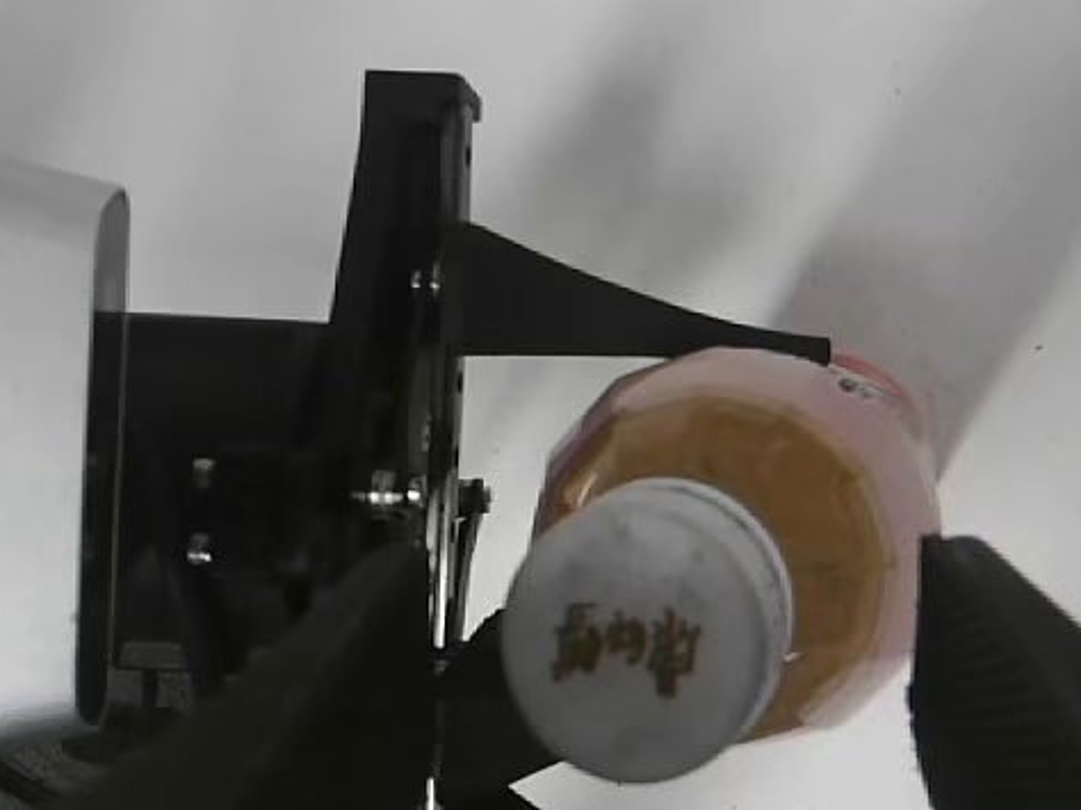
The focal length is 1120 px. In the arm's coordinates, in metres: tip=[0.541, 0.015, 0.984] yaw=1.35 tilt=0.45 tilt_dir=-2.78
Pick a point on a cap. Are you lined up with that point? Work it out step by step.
Cap: at (648, 660)
Going straight down, the gripper lands at: (676, 626)
Gap right in the image ≈ -0.002 m
Gap up in the image ≈ -0.002 m
Image right, in the arm's axes = (cos(yaw), sin(yaw)) = (cos(1.35), sin(1.35)) = (0.219, 0.976)
Image up, in the arm's axes = (-sin(yaw), cos(yaw)) = (-0.976, 0.219)
Move = gap right * image right + gap up * image up = -0.002 * (0.219, 0.976) + (-0.002) * (-0.976, 0.219) = (0.002, -0.002) m
Goal = tip + move = (0.541, 0.015) + (0.002, -0.002) = (0.543, 0.013) m
Length of the move = sqrt(0.002^2 + (-0.002)^2) = 0.003 m
Lined up (within 0.02 m)? 0.003 < 0.02, so yes
